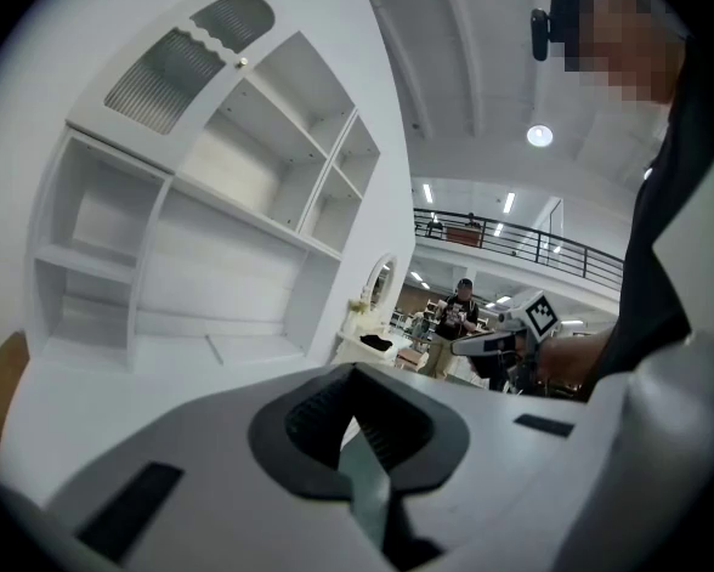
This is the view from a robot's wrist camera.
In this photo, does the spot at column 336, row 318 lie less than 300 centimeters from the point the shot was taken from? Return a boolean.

True

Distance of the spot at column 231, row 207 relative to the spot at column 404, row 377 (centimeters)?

Taking depth into account, the spot at column 404, row 377 and the spot at column 231, row 207 are 56.7 centimeters apart.

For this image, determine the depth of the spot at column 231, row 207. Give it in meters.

The spot at column 231, row 207 is at a depth of 0.422 meters.

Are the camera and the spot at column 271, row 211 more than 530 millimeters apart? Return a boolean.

True

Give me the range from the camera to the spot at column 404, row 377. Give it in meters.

The z-distance from the camera to the spot at column 404, row 377 is 0.095 meters.

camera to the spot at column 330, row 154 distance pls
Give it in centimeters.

The distance from the camera to the spot at column 330, row 154 is 58.1 centimeters.

